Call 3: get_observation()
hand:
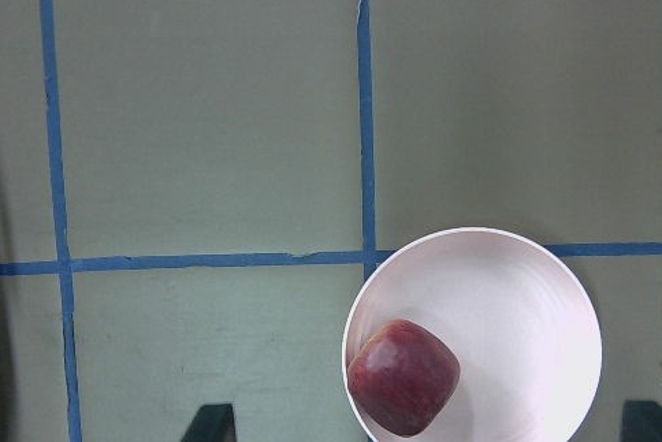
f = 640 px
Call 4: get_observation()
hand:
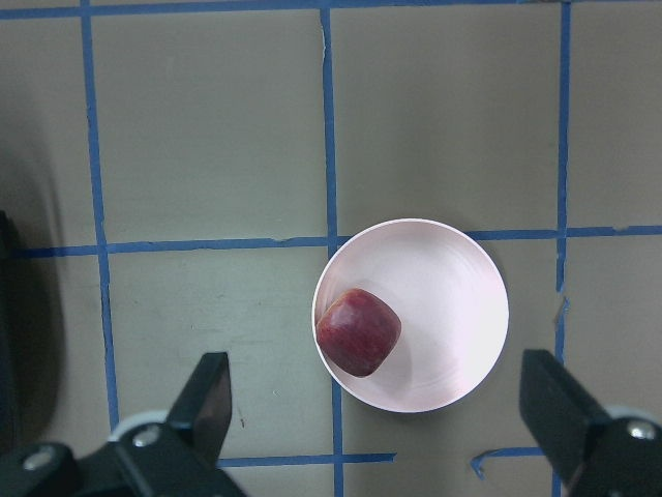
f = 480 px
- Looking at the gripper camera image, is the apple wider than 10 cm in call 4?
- no
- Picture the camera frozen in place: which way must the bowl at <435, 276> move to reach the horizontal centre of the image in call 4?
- left
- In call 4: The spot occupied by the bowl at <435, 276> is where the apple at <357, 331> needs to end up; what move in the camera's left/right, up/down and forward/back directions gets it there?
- right by 8.4 cm; up by 4.5 cm; forward by 7.1 cm
